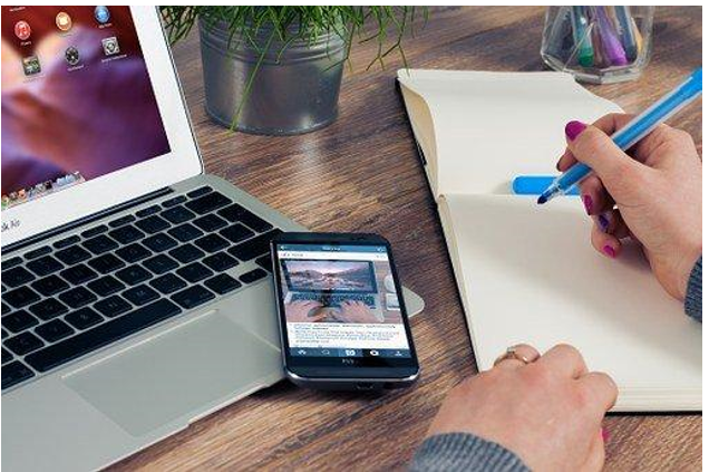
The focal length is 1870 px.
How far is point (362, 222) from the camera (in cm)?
134.5
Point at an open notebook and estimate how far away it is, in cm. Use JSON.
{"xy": [543, 241], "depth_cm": 131.9}
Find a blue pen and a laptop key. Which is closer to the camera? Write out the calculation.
Blue pen: at (632, 132), depth ~ 131.4 cm
Laptop key: at (102, 335), depth ~ 117.7 cm
Depths: 117.7 < 131.4
Answer: laptop key
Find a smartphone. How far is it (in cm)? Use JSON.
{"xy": [341, 312], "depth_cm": 119.6}
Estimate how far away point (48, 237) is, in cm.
126.5
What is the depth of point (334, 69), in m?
1.46
